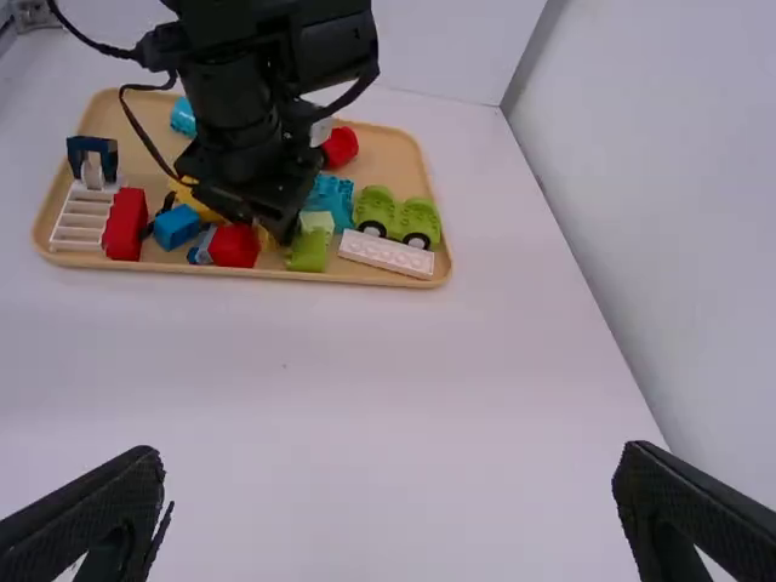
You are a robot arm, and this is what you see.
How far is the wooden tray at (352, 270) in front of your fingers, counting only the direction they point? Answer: Along the tool axis, the wooden tray at (352, 270) sits beyond the tool tip by 14.2 inches.
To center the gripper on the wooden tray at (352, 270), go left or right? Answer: Relative to the gripper, the wooden tray at (352, 270) is on the left.
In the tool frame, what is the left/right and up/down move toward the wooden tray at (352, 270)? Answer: The in-plane displacement from the gripper axis to the wooden tray at (352, 270) amounts to 1.5 inches left and 4.2 inches down.
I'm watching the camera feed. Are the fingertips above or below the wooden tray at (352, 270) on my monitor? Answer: In the image, the fingertips are below the wooden tray at (352, 270).
